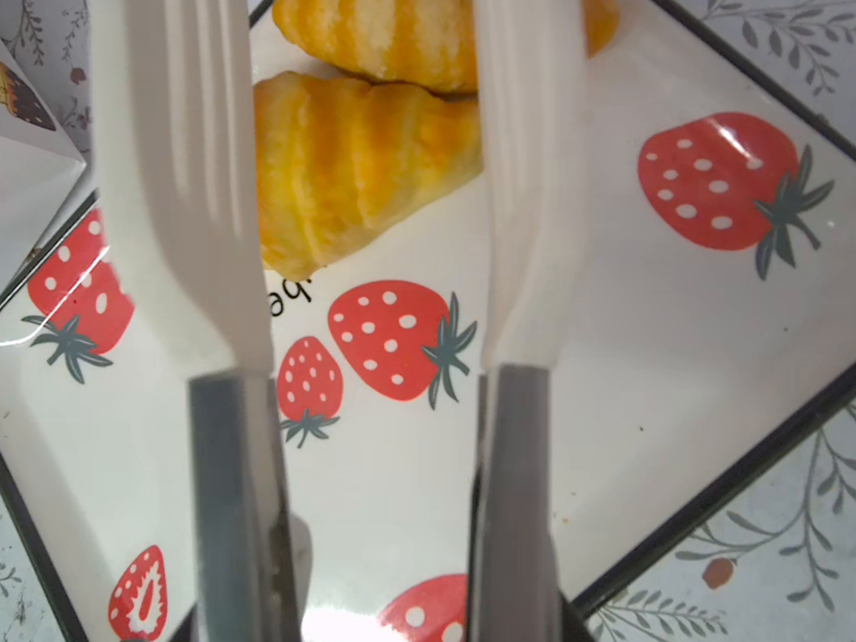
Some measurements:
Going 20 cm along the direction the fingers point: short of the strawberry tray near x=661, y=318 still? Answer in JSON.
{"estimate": false}
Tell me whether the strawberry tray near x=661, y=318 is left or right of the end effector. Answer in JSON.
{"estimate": "right"}
